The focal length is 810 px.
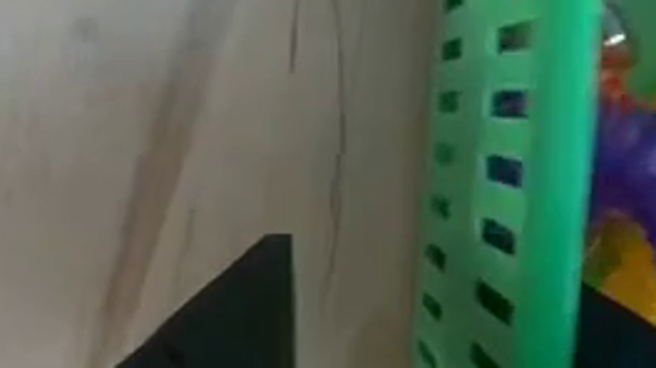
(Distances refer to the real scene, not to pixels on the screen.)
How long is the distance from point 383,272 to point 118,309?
0.133 feet

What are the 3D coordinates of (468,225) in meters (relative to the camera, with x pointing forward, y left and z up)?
(0.097, -0.017, -0.005)

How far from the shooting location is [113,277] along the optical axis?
0.378 feet

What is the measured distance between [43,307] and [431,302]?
55 millimetres

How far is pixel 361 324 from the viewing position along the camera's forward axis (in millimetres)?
126

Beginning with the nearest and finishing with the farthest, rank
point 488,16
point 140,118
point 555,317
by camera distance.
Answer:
point 555,317, point 488,16, point 140,118

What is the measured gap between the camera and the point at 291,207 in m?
0.12

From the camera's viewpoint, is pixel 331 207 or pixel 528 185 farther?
pixel 331 207

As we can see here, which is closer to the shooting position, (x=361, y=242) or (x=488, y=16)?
(x=488, y=16)

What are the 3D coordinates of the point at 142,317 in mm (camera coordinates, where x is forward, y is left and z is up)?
(117, 27, -19)

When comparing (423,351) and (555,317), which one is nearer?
(555,317)

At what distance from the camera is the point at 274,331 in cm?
8.1

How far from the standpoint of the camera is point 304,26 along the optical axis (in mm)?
122

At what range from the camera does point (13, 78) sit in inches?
4.34

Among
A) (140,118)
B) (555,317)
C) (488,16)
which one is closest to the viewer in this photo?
(555,317)

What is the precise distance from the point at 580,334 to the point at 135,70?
7.1 centimetres

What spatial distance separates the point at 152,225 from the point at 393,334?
0.04 meters

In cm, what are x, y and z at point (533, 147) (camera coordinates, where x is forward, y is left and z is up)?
(7.2, -1.8, 0.3)

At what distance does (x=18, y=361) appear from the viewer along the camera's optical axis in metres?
0.11

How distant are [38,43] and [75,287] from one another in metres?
0.04

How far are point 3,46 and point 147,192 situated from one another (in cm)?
2.9

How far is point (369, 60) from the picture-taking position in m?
0.12

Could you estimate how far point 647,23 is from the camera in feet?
0.41
